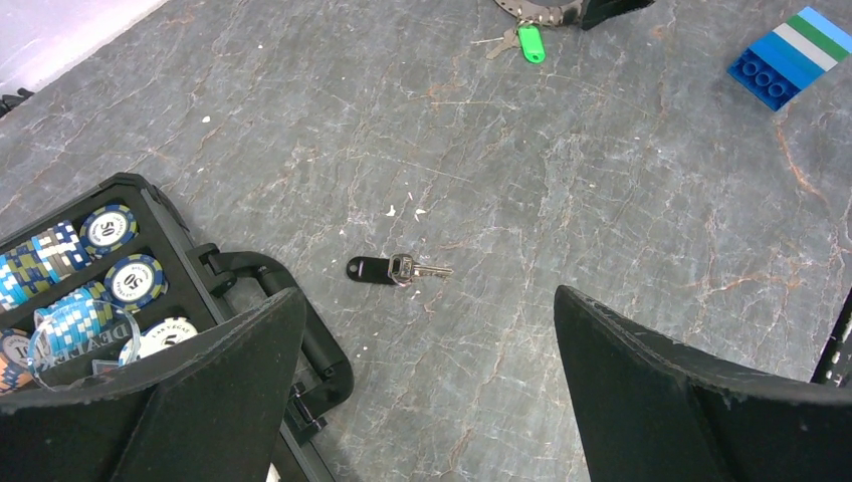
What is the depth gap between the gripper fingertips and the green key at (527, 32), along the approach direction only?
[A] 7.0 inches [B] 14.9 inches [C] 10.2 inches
B

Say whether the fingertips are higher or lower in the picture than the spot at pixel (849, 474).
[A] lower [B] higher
B

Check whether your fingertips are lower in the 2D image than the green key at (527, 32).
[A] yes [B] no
A

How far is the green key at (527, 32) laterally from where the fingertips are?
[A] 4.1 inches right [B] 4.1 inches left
A

